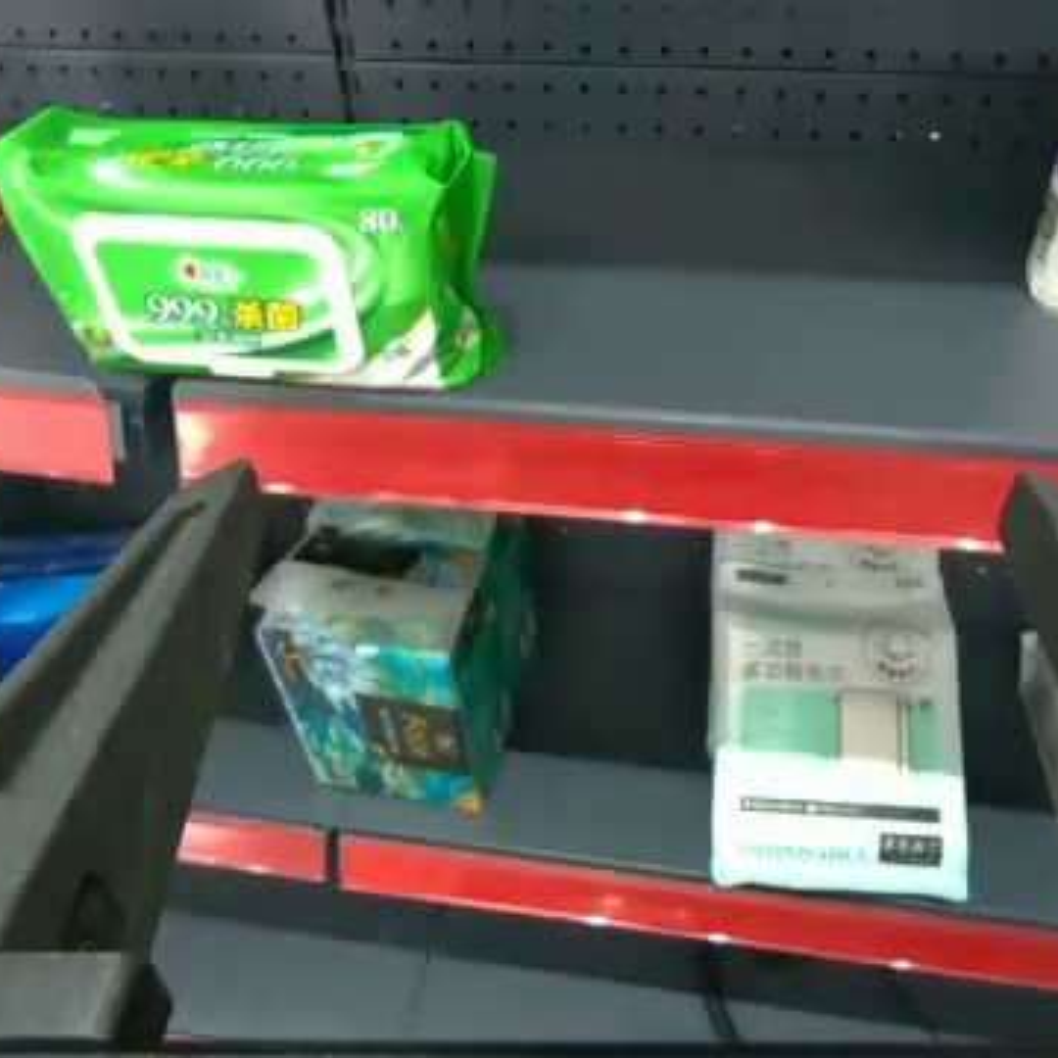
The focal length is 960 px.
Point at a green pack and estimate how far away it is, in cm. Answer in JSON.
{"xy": [251, 251], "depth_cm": 38.8}
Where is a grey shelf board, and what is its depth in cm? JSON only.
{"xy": [739, 295], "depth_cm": 49.5}
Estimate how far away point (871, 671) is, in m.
0.713
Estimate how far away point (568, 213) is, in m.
0.579
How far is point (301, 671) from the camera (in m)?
0.689
